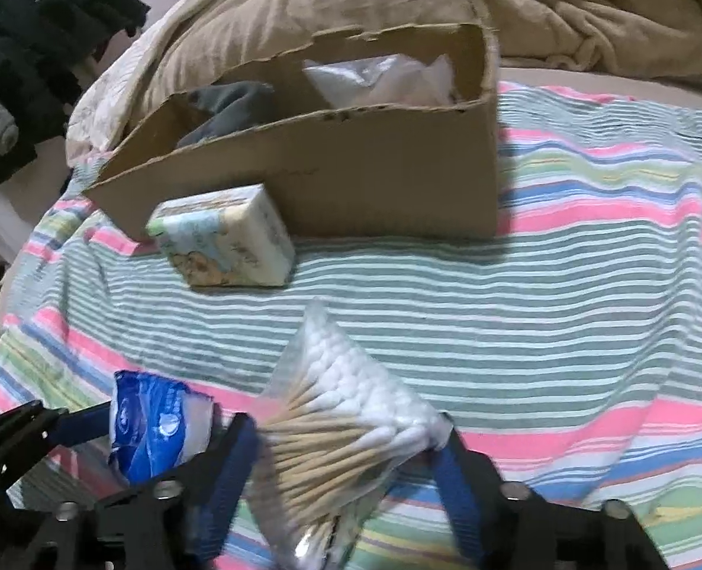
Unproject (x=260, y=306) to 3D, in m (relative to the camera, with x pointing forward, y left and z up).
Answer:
(0.169, 0.043, -0.010)

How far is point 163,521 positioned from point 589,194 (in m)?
0.196

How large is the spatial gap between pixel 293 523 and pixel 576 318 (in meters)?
0.122

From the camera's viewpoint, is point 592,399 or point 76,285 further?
point 76,285

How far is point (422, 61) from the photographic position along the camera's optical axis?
19.4 centimetres

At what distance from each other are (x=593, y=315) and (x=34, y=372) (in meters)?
0.333

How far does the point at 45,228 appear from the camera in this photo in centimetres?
34.6

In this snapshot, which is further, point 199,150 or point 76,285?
point 76,285

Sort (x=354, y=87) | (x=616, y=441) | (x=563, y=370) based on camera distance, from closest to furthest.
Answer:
(x=616, y=441) → (x=563, y=370) → (x=354, y=87)

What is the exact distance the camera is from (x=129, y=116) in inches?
21.77

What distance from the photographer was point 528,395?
0.357 feet

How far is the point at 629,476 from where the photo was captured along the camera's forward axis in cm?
7.5

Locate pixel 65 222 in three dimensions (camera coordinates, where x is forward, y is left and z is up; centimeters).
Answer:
(35.0, 35.4, 8.9)

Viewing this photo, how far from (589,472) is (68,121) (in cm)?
197.7

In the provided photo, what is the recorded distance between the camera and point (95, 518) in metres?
0.055

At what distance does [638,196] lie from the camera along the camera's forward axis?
130mm

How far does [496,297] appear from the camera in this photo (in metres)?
0.135
